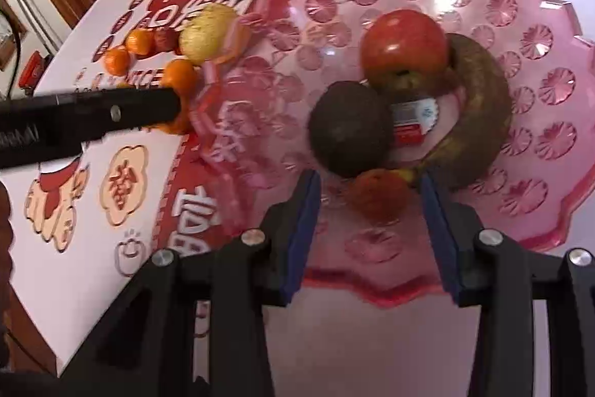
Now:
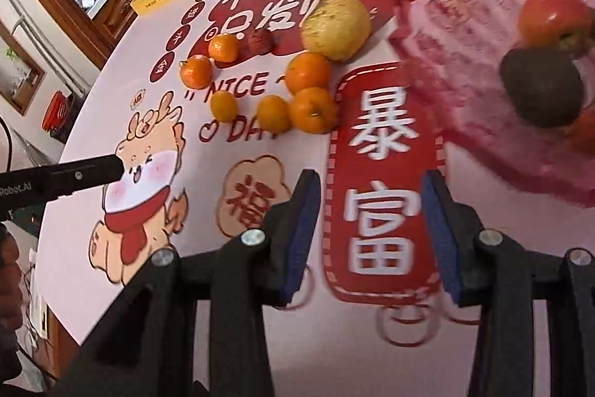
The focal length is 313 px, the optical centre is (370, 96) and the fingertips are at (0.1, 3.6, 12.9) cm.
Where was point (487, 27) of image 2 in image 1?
[343, 50]
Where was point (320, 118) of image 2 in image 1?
[177, 120]
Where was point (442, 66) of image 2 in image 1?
[264, 88]
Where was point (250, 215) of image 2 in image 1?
[119, 193]
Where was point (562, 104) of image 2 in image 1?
[360, 155]
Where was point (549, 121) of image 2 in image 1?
[344, 168]
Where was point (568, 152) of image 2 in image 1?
[346, 210]
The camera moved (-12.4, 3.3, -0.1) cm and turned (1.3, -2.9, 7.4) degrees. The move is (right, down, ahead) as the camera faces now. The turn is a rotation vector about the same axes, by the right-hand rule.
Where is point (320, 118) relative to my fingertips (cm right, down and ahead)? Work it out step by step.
Same point in image 1: (177, 120)
Lens distortion: too large to triangulate
Depth by eye ≈ 25.0 cm
Right of the camera = (x - centre x) · depth / focal length = (320 - 370) · 25.0 / 313 = -4.0 cm
Down from the camera = (y - centre y) · depth / focal length = (118 - 96) · 25.0 / 313 = 1.8 cm
From the fingertips = (right, down, depth) - fingertips = (-4.0, 1.8, 25.0) - (0.1, 3.6, 12.9) = (-4.1, -1.8, 12.1) cm
Would the fingertips close on that exact spot? no
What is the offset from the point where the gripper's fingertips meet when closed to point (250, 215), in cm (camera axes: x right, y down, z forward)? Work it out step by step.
Same point in image 1: (119, 193)
Lens distortion: too large to triangulate
Depth by eye ≈ 24.0 cm
Right of the camera ≈ -10.2 cm
Down from the camera ≈ 10.1 cm
From the fingertips = (right, down, depth) - fingertips = (-10.2, 10.1, 24.0) - (0.1, 3.6, 12.9) = (-10.3, 6.5, 11.1) cm
Would the fingertips close on that exact spot? no
